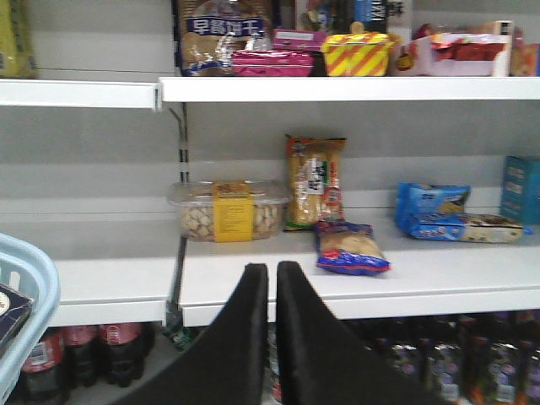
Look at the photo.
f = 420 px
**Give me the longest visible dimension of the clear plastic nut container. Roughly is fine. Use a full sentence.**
The estimated length of the clear plastic nut container is 20 centimeters.

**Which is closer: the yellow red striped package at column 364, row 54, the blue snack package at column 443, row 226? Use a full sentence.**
Of the two, the yellow red striped package at column 364, row 54 and the blue snack package at column 443, row 226, the one nearest the camera is the yellow red striped package.

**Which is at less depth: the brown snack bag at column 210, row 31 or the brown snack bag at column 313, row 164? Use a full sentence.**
Of the brown snack bag at column 210, row 31 and the brown snack bag at column 313, row 164, the lower depth value goes to the brown snack bag at column 210, row 31.

